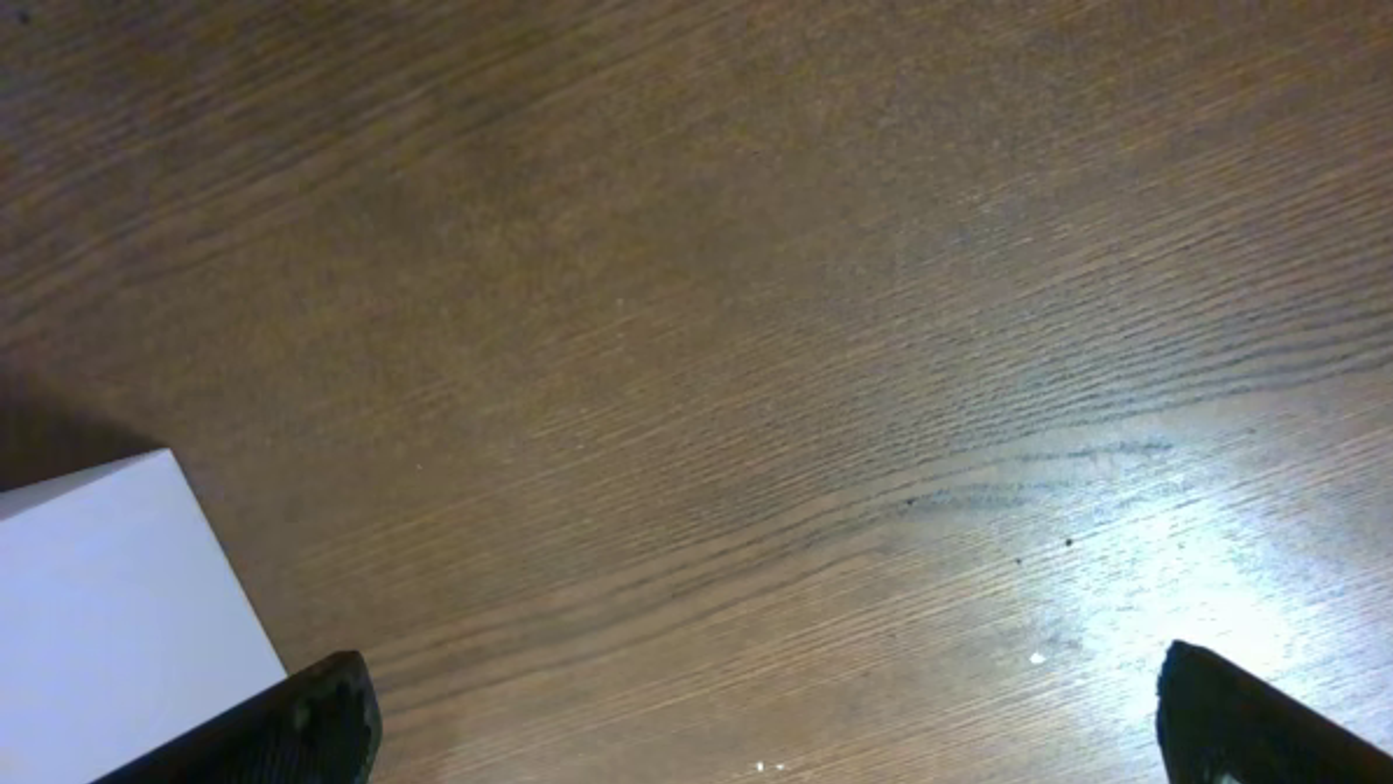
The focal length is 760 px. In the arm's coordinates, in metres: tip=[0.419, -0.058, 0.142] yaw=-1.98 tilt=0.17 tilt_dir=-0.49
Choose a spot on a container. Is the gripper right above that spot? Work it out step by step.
Container: pixel (94, 631)
Spot straight below the gripper: (735, 407)
Error right in the picture ≈ -0.172 m
Error up in the picture ≈ -0.049 m
Picture right, in the arm's axes = (cos(yaw), sin(yaw)) = (cos(-1.98), sin(-1.98)) = (-0.398, -0.917)
Picture up, in the arm's axes = (-sin(yaw), cos(yaw)) = (0.917, -0.398)
Move = error right * picture right + error up * picture up = -0.172 * (-0.398, -0.917) + (-0.049) * (0.917, -0.398) = (0.024, 0.177) m
Goal = tip + move = (0.419, -0.058) + (0.024, 0.177) = (0.443, 0.119) m
Length of the move = sqrt(0.024^2 + 0.177^2) = 0.179 m
Lined up (within 0.02 m)? 0.179 >= 0.02, so no
